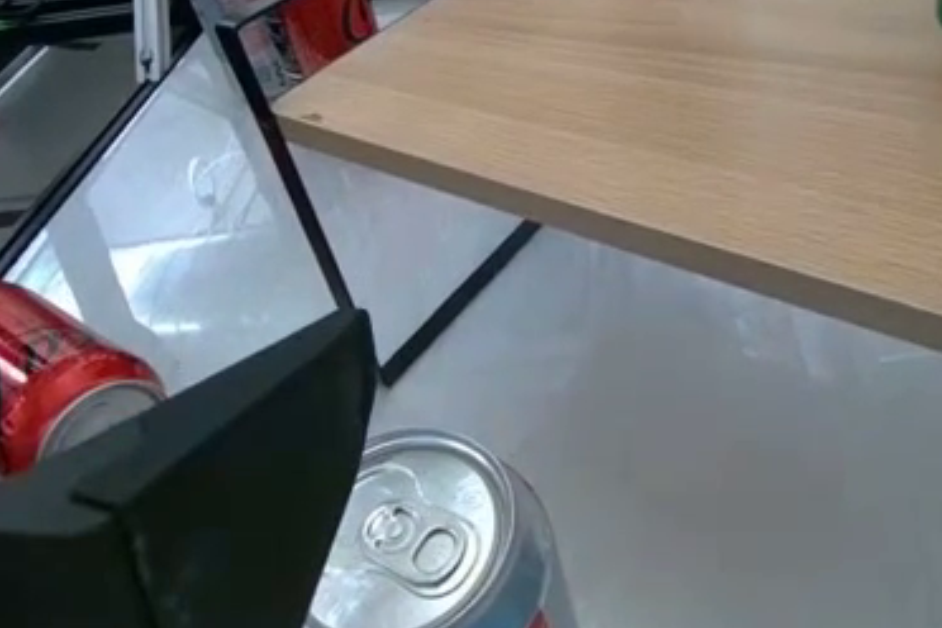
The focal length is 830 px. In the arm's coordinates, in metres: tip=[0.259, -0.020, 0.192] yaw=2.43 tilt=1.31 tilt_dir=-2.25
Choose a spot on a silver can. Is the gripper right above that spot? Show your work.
Silver can: pixel (439, 598)
Where the gripper would land: (692, 575)
Offset right in the picture ≈ -0.051 m
Offset up in the picture ≈ 0.013 m (as if seen from straight overhead; perspective puts the point's pixel below the landing spot)
Picture right, in the arm's axes = (cos(yaw), sin(yaw)) = (cos(2.43), sin(2.43)) = (-0.757, 0.653)
Picture up, in the arm's axes = (-sin(yaw), cos(yaw)) = (-0.653, -0.757)
Move = offset right × picture right + offset up × picture up = -0.051 × (-0.757, 0.653) + 0.013 × (-0.653, -0.757) = (0.030, -0.043) m
New position = tip + move = (0.259, -0.020) + (0.030, -0.043) = (0.289, -0.063) m
Length of the move = √(0.030² + (-0.043)²) = 0.052 m
Lined up (within 0.02 m)? 0.052 ≥ 0.02, so no
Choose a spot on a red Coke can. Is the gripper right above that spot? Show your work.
Red Coke can: pixel (6, 370)
Where the gripper would land: (692, 575)
Offset right in the picture ≈ -0.256 m
Offset up in the picture ≈ 0.145 m
Picture right, in the arm's axes = (cos(yaw), sin(yaw)) = (cos(2.43), sin(2.43)) = (-0.757, 0.653)
Picture up, in the arm's axes = (-sin(yaw), cos(yaw)) = (-0.653, -0.757)
Move = offset right × picture right + offset up × picture up = -0.256 × (-0.757, 0.653) + 0.145 × (-0.653, -0.757) = (0.099, -0.277) m
New position = tip + move = (0.259, -0.020) + (0.099, -0.277) = (0.358, -0.297) m
Length of the move = √(0.099² + (-0.277)²) = 0.294 m
Lined up (within 0.02 m)? 0.294 ≥ 0.02, so no
